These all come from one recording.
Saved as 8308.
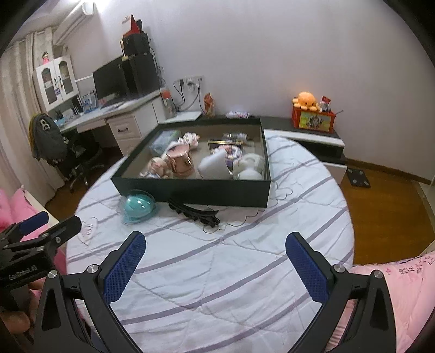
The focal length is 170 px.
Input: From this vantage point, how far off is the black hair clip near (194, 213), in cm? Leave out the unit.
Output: 24.4
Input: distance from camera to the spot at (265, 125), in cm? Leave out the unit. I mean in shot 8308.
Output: 117.2
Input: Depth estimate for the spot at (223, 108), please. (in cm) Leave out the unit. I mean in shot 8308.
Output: 137.2
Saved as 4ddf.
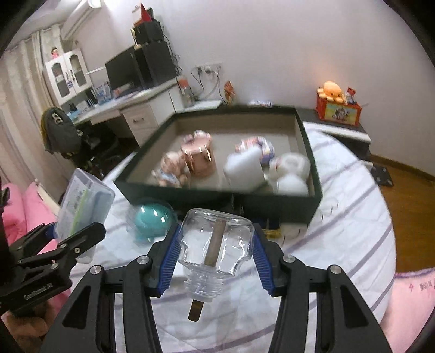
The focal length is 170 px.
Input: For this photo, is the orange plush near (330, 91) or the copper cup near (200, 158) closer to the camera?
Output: copper cup
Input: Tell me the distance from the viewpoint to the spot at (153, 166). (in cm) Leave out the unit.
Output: 31.4
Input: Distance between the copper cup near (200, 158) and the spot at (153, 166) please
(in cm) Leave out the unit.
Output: 11.9
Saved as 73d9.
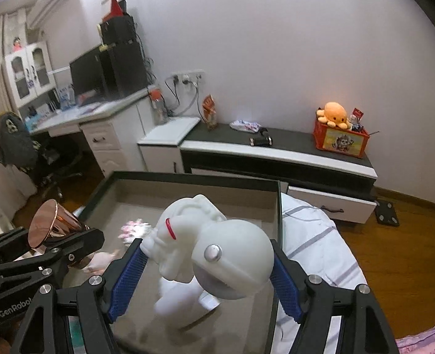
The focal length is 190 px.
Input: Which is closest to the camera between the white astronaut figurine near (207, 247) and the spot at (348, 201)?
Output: white astronaut figurine near (207, 247)
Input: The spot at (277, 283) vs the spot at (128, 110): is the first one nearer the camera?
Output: Yep.
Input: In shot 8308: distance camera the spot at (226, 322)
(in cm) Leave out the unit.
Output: 13.9
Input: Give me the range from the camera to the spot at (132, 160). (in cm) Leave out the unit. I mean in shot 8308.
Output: 33.7
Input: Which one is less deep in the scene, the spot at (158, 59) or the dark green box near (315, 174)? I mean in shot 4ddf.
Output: dark green box near (315, 174)
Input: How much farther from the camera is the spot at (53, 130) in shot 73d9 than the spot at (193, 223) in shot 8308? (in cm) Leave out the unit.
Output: 81.5
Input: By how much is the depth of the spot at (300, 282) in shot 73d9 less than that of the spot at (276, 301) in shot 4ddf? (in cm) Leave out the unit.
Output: 5.7
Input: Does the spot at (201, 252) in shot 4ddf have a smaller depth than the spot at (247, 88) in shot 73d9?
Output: Yep.
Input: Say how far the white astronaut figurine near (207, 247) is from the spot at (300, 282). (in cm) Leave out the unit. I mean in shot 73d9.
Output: 4.7
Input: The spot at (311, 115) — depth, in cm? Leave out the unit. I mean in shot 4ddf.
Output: 99.9
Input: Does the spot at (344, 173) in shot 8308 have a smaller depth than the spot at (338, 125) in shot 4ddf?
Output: Nope.
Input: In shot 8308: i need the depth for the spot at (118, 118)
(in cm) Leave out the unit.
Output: 103.8
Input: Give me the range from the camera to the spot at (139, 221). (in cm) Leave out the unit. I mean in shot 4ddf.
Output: 20.2
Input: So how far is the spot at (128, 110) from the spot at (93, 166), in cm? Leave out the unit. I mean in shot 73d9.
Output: 117.8
